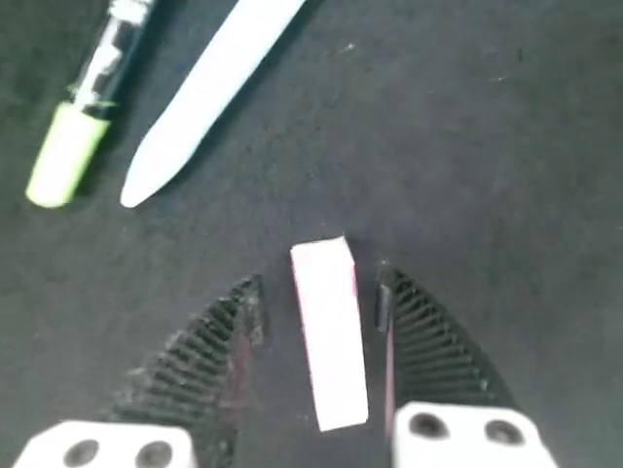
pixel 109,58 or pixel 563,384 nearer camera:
Pixel 109,58.
